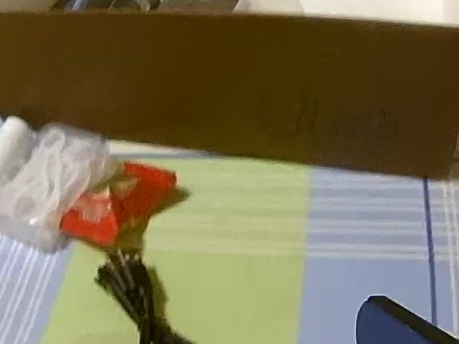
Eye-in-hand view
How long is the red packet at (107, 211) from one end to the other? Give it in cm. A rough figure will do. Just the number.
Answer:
7
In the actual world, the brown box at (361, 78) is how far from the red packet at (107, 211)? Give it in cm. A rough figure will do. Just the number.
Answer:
17
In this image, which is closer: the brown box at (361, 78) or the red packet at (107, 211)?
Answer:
brown box
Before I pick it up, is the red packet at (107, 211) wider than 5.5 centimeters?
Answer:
no
